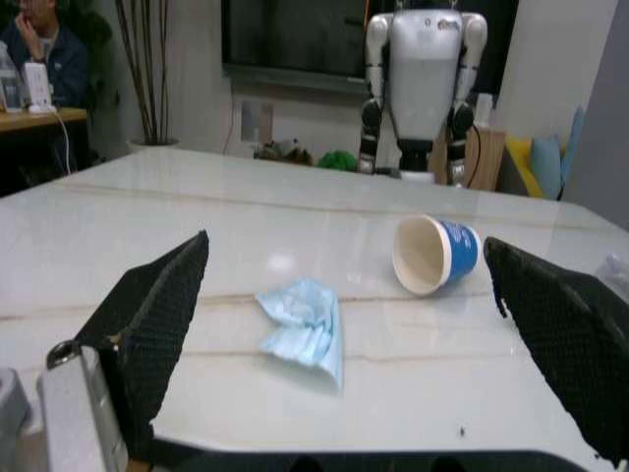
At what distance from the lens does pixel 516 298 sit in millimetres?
101

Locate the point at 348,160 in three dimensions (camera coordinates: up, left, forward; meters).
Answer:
(0.401, -0.259, 2.236)

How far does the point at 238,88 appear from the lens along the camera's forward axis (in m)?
2.480

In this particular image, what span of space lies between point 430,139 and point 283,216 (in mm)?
580

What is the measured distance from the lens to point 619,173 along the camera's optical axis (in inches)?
51.47

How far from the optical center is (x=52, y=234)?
0.493 metres

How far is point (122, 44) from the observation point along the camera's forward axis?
2.493m

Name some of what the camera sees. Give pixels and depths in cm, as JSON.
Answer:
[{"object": "paper cup", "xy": [434, 253], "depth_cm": 44.4}, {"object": "mask", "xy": [303, 325], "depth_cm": 34.9}]

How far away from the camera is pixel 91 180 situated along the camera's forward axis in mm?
704

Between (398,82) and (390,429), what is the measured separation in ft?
2.845

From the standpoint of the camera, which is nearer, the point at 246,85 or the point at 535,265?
the point at 535,265

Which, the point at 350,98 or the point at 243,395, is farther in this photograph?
the point at 350,98

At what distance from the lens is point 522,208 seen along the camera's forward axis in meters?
0.812

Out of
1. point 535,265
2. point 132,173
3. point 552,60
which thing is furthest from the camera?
point 552,60

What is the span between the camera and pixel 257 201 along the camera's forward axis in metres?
0.692

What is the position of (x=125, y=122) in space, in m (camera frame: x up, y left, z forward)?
(0.722, 1.566, 2.660)

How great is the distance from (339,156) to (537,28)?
144.4 cm

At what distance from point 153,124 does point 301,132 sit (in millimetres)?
1129
